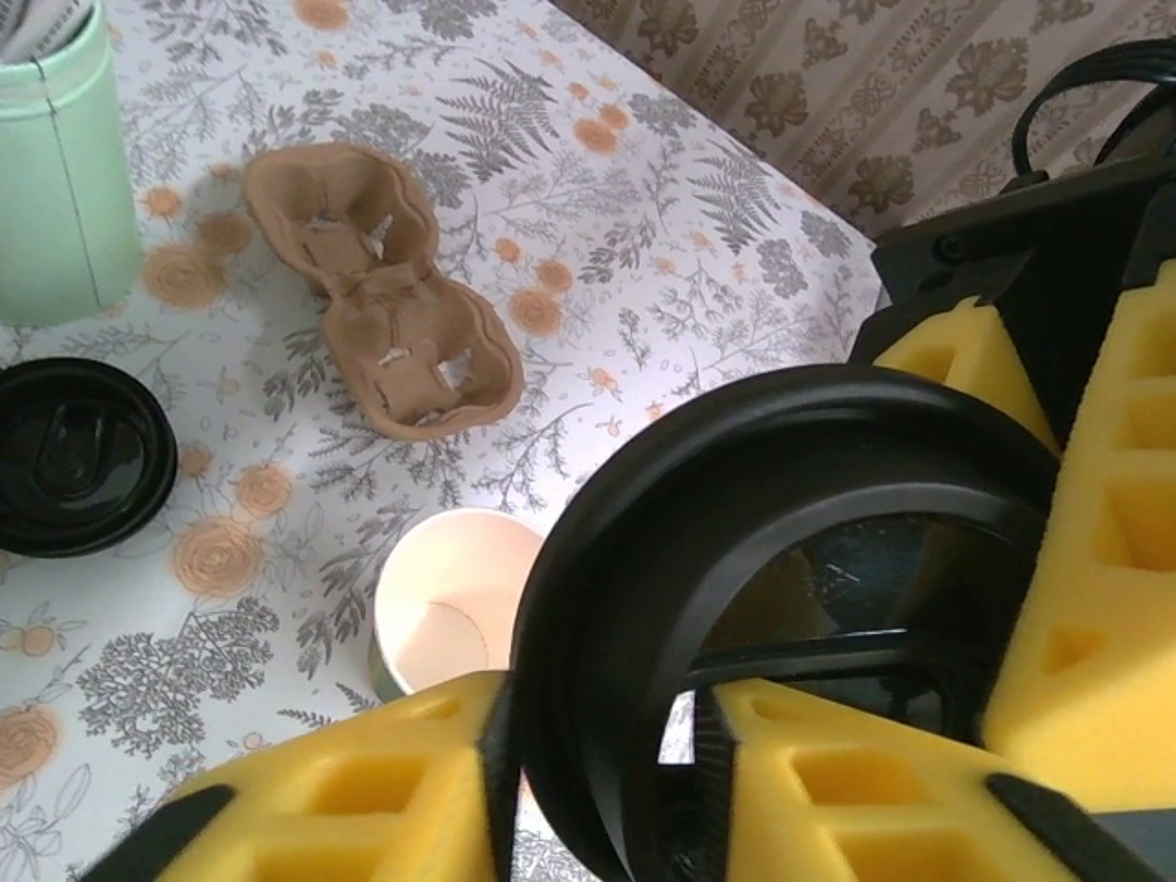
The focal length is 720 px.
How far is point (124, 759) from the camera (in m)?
0.31
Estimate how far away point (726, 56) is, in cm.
73.3
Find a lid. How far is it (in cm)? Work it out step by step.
Location: (87, 441)
Edges: (89, 361), (89, 552)
Apparent span = 552 - 361 = 191 px
Physical span: about 8.8 cm
Depth = focal length * physical span / apparent span = 720 * 8.8 / 191 = 33.2 cm
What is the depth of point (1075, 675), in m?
0.07
